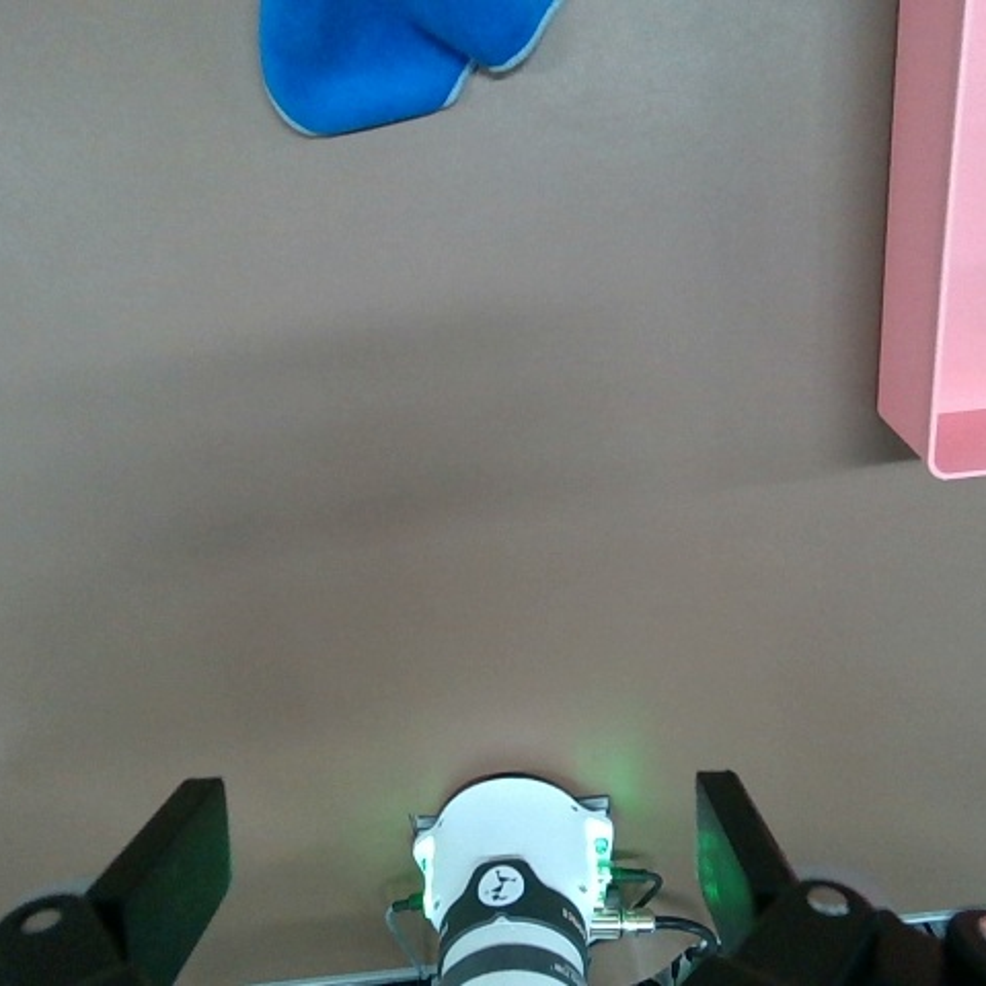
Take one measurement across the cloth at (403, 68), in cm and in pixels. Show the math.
Real size ≈ 15.7 cm
Edges: (261, 68), (512, 68)
Apparent size = 512 - 261 = 251 px
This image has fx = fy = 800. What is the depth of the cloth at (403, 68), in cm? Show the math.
Distance from the camera = focal length · real size / apparent size = 800 · 15.7 / 251 = 50.0 cm
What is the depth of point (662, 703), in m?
0.699
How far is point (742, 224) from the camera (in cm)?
54.6
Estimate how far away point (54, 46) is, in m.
0.505
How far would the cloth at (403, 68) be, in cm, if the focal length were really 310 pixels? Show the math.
Distance from the camera = focal length · real size / apparent size = 310 · 15.7 / 251 = 19.4 cm
